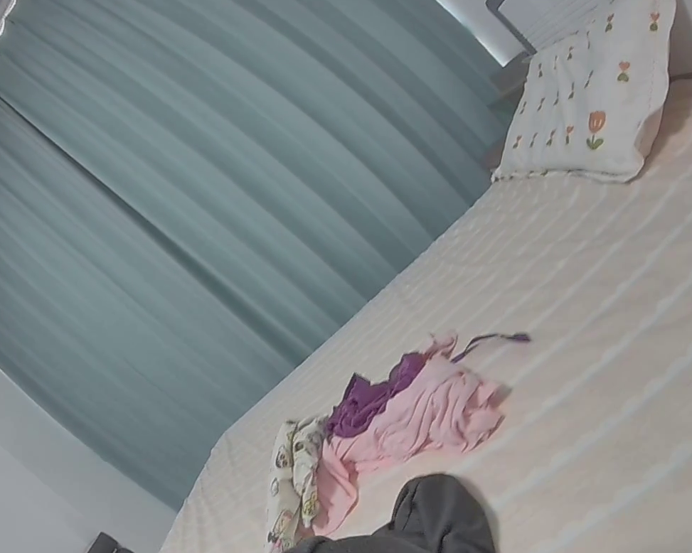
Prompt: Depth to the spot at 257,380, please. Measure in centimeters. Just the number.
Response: 186.7

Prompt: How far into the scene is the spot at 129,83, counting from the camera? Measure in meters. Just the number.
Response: 1.527

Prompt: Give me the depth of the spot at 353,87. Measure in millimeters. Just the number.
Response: 1524

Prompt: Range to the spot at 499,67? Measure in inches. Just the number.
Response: 58.0

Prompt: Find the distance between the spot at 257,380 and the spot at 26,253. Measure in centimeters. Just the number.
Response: 160.8

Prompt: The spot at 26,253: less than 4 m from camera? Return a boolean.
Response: True

